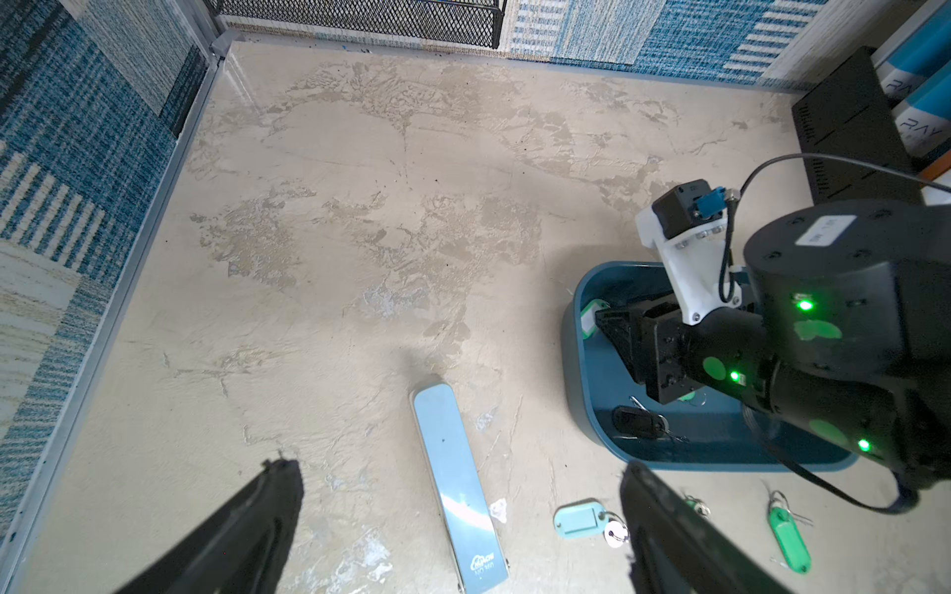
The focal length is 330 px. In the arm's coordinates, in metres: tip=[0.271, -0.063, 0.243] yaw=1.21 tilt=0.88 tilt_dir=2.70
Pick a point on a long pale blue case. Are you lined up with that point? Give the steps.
Long pale blue case: at (480, 562)
Spot straight below the gripper: (440, 455)
Gap right in the image ≈ 0.030 m
Gap up in the image ≈ -0.065 m
Image right, in the arm's axes = (cos(yaw), sin(yaw)) = (cos(1.21), sin(1.21)) = (0.353, 0.936)
Image up, in the arm's axes = (-sin(yaw), cos(yaw)) = (-0.936, 0.353)
Move = gap right * image right + gap up * image up = 0.030 * (0.353, 0.936) + (-0.065) * (-0.936, 0.353) = (0.071, 0.005) m
Goal = tip + move = (0.271, -0.063) + (0.071, 0.005) = (0.342, -0.058) m
Length of the move = sqrt(0.071^2 + 0.005^2) = 0.071 m
Lined up (within 0.02 m)? 0.071 >= 0.02, so no
